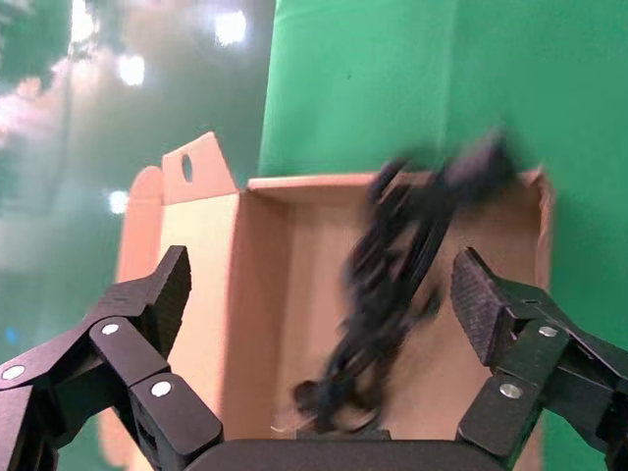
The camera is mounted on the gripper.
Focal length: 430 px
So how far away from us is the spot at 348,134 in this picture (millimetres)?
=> around 293 millimetres
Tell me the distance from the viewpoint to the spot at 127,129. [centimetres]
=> around 45.0 centimetres
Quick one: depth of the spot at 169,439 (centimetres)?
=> around 7.4 centimetres
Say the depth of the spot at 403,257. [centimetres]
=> around 22.1 centimetres
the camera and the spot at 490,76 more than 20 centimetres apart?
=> yep
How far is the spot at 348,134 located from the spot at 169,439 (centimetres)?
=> around 24.8 centimetres
